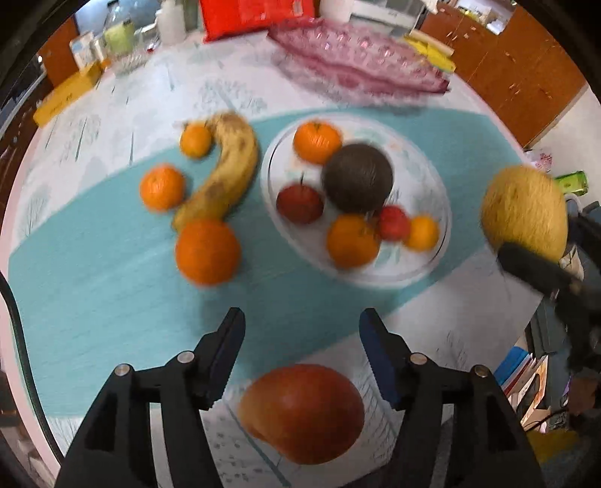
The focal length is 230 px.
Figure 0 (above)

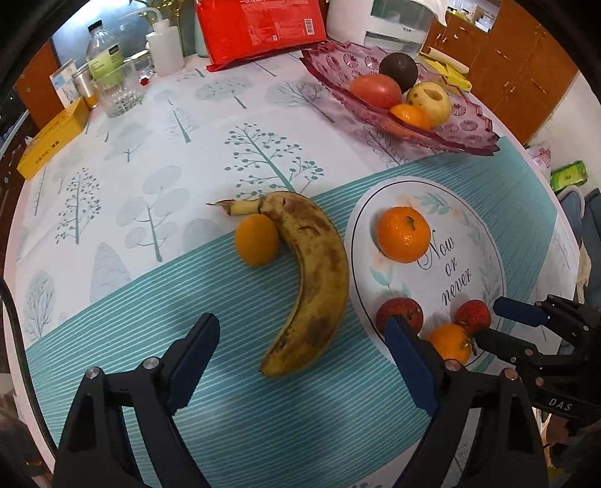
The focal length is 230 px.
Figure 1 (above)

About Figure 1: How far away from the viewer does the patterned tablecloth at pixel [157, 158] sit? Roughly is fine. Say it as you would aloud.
twenty-one centimetres
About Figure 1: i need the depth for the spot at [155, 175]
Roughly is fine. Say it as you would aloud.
twenty centimetres
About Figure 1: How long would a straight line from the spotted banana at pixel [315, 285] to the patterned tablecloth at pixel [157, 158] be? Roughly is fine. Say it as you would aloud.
twenty-two centimetres
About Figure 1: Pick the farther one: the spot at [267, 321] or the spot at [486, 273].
the spot at [486, 273]
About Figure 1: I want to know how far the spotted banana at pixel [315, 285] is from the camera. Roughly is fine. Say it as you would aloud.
fourteen centimetres
